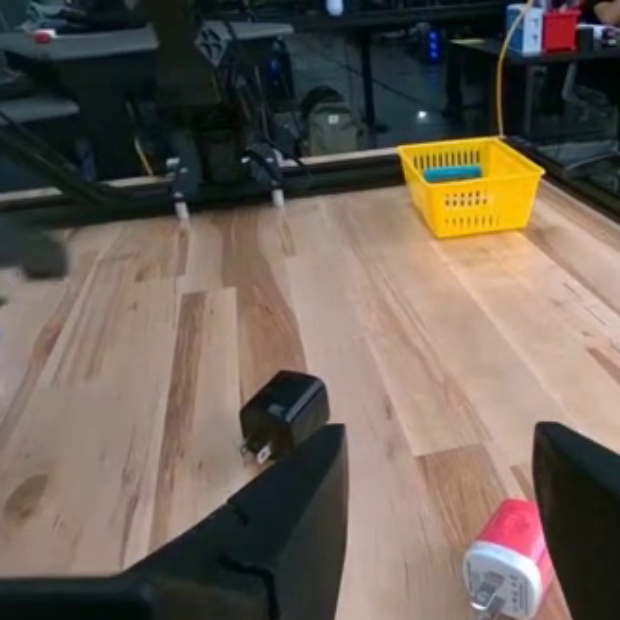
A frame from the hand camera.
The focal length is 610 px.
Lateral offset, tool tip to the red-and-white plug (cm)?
right 3.1
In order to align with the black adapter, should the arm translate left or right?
left
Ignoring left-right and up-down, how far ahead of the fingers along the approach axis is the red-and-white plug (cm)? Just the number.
8.3
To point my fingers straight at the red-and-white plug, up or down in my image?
down
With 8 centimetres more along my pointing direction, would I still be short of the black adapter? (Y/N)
Y
